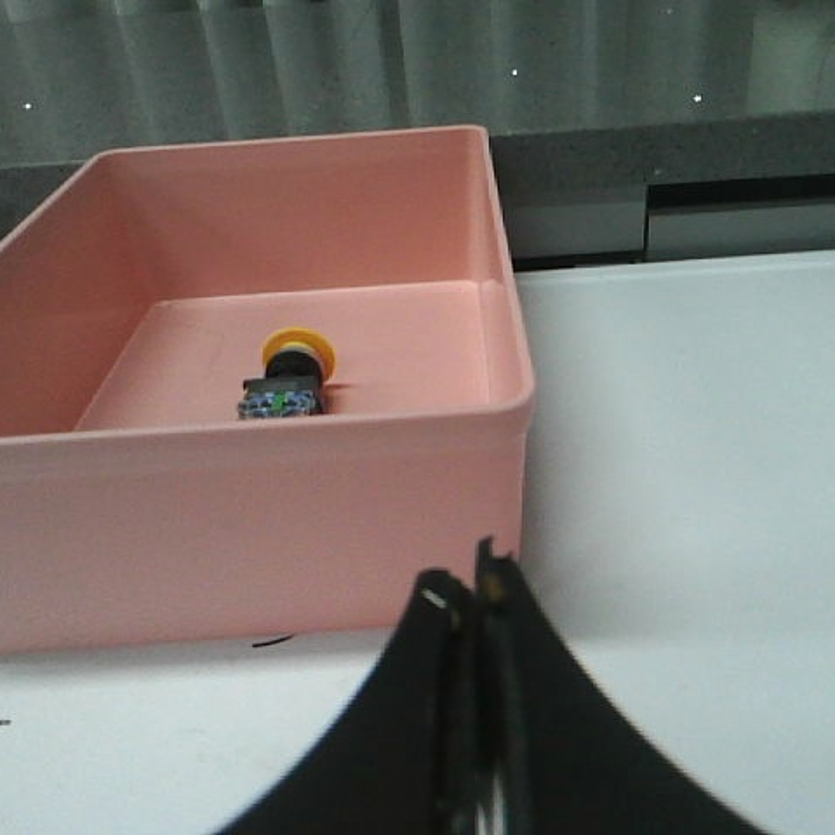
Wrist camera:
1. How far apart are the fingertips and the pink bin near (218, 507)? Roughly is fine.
About 19 centimetres from the pink bin near (218, 507).
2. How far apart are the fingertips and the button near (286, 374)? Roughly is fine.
About 33 centimetres from the button near (286, 374).
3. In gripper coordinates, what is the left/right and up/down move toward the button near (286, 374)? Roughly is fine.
Move the gripper 9 centimetres left and 7 centimetres down.
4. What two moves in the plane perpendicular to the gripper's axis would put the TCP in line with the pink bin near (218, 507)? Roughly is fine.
You'd move 8 centimetres left and 6 centimetres down.
